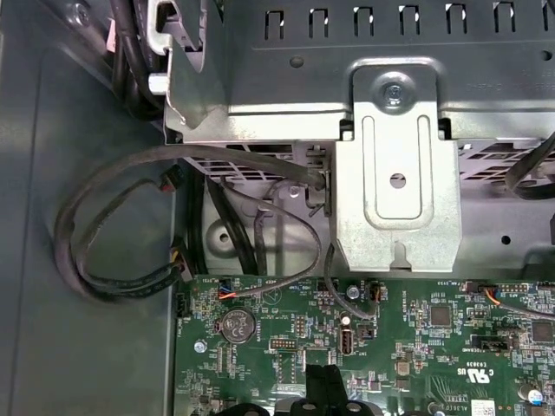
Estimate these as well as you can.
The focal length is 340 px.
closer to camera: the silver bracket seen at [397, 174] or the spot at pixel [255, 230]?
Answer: The silver bracket seen at [397, 174].
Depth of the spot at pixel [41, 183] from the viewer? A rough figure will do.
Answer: Around 11 cm.
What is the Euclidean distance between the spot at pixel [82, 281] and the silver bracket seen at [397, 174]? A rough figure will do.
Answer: Around 12 cm.
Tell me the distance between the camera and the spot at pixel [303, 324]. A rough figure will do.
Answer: Around 21 cm.
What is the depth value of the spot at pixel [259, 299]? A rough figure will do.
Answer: Around 21 cm.
